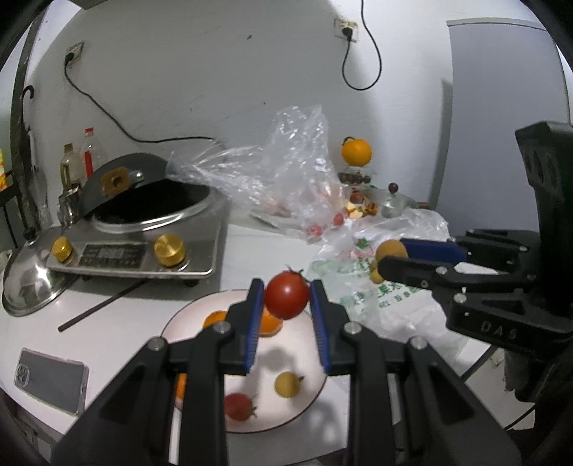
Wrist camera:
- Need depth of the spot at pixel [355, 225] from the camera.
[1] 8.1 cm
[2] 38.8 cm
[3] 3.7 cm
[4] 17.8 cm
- [2]
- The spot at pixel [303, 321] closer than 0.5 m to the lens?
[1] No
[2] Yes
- [2]
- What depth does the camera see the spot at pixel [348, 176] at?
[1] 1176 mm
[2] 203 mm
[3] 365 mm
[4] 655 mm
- [4]
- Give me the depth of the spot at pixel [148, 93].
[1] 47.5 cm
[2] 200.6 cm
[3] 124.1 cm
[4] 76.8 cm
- [1]
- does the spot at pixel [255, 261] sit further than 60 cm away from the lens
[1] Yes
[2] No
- [2]
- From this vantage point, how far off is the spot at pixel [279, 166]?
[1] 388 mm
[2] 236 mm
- [1]
